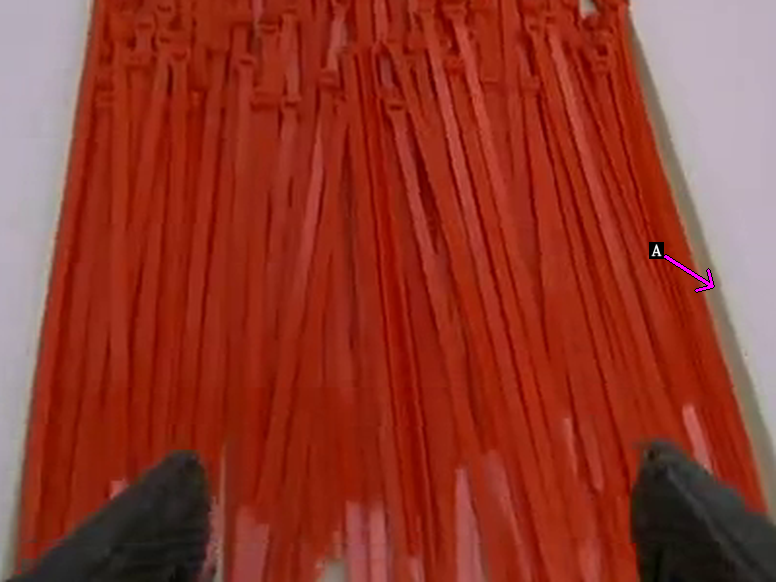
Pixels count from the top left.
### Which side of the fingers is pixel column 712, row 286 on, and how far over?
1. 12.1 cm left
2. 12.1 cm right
2.

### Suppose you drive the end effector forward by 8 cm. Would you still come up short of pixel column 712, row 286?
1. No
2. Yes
2.

